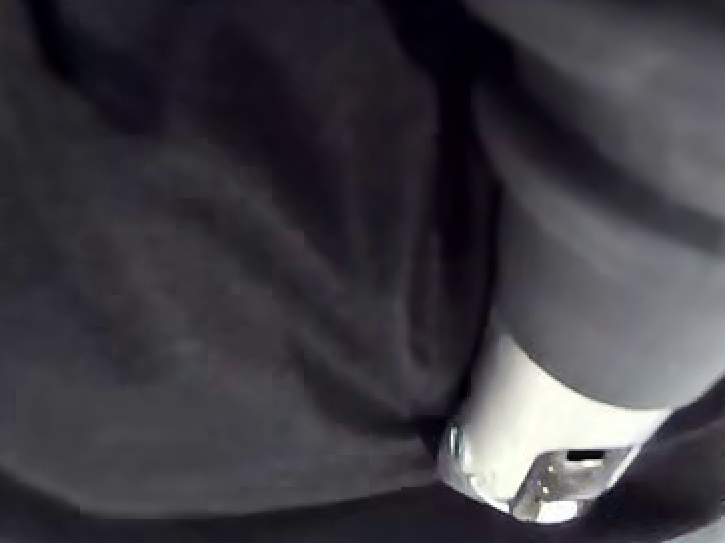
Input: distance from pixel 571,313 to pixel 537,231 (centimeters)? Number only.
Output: 2.1
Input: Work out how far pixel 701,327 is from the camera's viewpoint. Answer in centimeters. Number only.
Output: 7.6
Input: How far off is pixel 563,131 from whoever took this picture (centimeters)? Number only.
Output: 9.4
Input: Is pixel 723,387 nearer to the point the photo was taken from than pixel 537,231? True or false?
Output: False
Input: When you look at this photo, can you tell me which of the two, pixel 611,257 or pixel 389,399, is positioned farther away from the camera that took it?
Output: pixel 389,399
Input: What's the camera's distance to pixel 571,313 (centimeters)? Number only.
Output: 9.8
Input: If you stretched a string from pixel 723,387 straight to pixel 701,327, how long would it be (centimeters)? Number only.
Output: 7.3
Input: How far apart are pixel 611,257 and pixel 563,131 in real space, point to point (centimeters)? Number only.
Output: 2.5
